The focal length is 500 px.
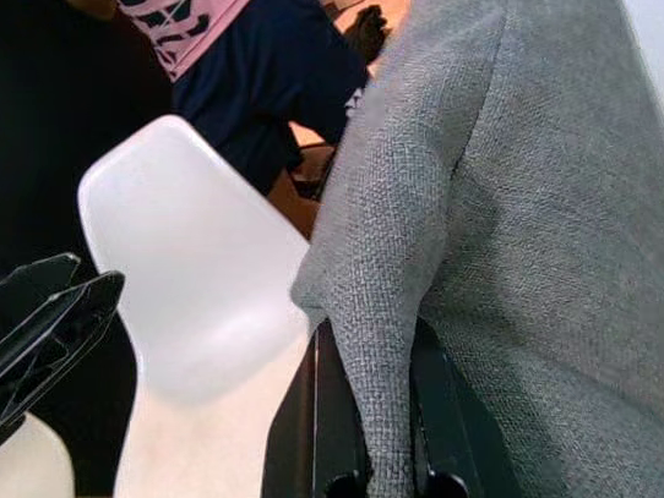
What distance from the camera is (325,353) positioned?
76mm

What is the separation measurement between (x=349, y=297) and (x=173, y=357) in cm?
82.7

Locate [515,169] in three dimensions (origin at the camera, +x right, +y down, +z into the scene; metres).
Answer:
(0.042, -0.018, 0.114)

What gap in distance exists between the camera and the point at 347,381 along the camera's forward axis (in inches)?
2.88

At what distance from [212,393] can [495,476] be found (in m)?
0.783

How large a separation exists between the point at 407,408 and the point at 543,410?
0.106 ft

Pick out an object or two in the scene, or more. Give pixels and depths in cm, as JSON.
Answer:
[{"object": "cloth", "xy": [523, 217], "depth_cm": 11.0}]

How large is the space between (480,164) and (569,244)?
0.027m

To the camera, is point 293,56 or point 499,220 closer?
point 499,220

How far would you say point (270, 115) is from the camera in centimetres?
98.3

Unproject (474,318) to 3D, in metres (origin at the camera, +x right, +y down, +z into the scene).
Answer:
(0.030, 0.015, 0.103)

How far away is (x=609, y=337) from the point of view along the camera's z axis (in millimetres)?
107

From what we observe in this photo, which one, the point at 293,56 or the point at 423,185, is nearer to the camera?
the point at 423,185

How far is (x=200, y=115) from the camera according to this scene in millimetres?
957

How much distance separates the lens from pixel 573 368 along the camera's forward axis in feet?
0.324

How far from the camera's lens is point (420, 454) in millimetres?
66

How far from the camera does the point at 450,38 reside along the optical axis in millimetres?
124

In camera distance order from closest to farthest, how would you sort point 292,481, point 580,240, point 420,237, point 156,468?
point 292,481 < point 420,237 < point 580,240 < point 156,468
